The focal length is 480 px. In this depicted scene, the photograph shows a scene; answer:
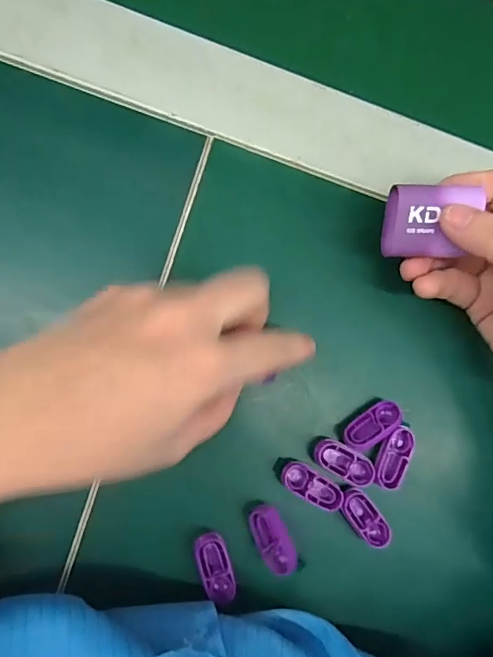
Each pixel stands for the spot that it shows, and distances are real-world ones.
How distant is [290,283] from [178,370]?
109 millimetres

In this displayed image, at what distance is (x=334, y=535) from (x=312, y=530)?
0.54 inches

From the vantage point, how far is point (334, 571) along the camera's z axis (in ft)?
0.88

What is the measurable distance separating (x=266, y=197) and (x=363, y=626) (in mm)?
239

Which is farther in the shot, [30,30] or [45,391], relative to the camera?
[30,30]

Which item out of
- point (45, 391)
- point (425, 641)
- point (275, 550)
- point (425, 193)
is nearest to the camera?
point (45, 391)

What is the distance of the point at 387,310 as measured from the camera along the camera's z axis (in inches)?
10.51

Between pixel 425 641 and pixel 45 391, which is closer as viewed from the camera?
pixel 45 391

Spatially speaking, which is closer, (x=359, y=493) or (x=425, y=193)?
(x=425, y=193)

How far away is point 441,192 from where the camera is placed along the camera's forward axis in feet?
0.73

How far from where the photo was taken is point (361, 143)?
0.883ft

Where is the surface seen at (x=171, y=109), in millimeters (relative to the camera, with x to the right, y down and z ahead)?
(-41, -119, 254)

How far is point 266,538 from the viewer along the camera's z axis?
0.25 m

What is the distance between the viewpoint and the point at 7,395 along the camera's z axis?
0.17 m

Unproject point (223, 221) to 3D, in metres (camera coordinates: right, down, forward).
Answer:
(-0.012, -0.058, 0.258)

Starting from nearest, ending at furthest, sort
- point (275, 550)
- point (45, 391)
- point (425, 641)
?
point (45, 391)
point (275, 550)
point (425, 641)

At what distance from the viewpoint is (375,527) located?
25.7 cm

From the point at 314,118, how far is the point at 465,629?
29.9 centimetres

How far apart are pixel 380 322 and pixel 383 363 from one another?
2.4cm

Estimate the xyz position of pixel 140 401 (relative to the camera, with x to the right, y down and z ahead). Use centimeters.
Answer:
(-3.8, 2.6, 17.3)

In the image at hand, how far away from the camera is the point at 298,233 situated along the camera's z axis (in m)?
0.27

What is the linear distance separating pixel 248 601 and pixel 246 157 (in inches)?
9.23

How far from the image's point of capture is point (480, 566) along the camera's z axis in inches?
11.11
